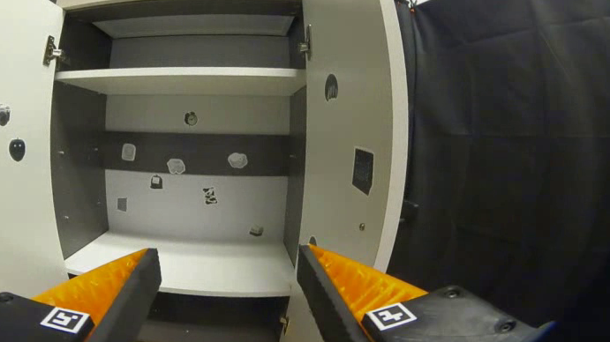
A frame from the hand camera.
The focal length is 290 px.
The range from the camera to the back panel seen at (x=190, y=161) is 0.69 m.
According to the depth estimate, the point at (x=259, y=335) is 0.60 m from the camera.
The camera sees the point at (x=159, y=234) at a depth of 0.69 m.
